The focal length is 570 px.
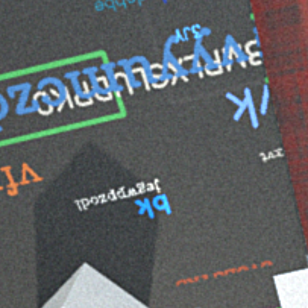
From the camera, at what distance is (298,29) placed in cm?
22.1

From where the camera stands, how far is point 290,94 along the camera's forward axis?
229mm

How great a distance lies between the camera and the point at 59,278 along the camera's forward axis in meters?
0.24

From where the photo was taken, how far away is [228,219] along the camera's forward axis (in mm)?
222

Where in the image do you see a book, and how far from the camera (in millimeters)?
[61,176], 226 millimeters

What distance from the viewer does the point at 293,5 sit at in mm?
218
